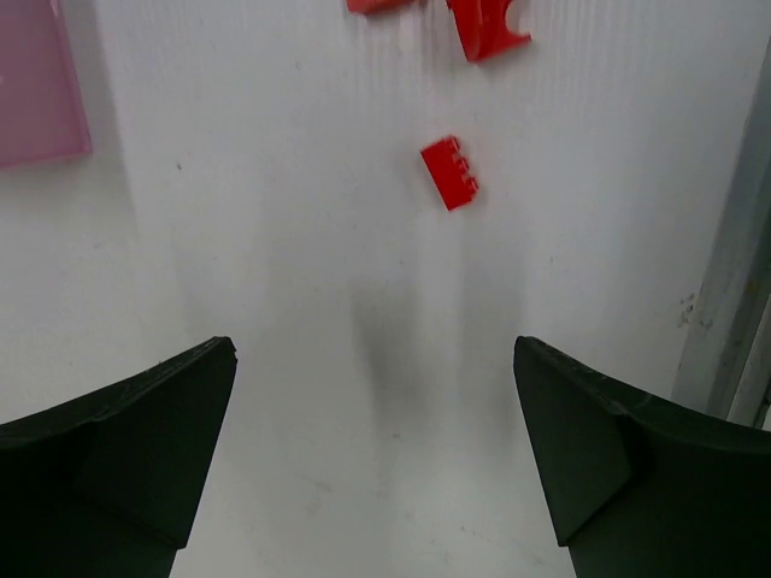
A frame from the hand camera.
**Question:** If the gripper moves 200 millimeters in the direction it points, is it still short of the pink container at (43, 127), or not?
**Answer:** No

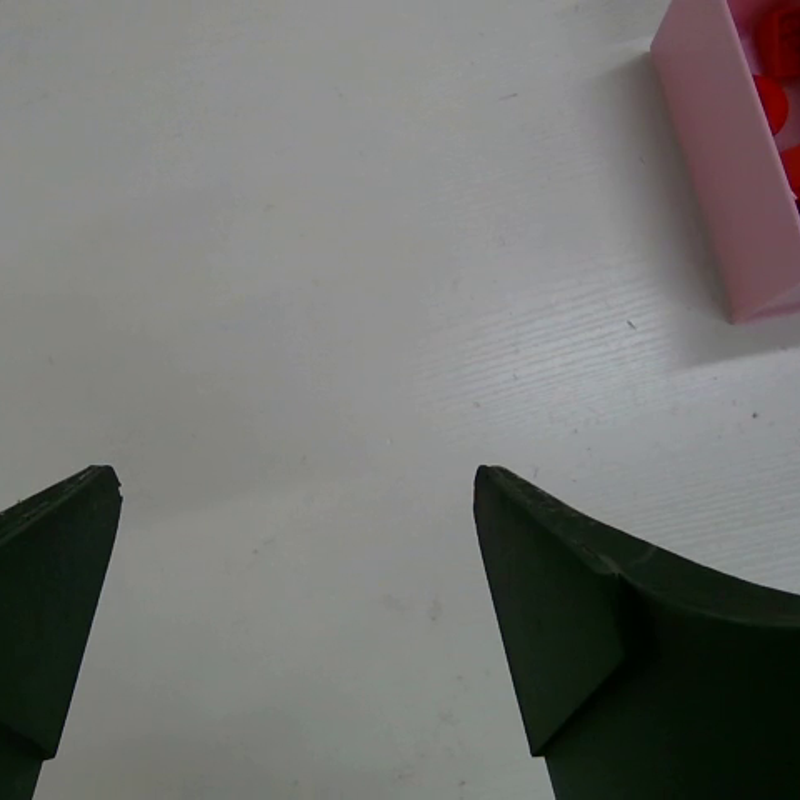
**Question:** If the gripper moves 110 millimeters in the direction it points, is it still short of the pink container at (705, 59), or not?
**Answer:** Yes

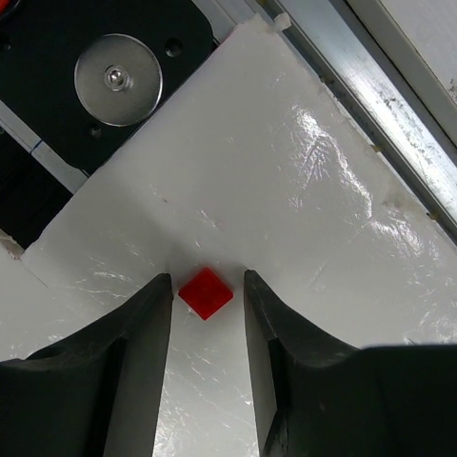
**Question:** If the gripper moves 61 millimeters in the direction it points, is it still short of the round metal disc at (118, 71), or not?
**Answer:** No

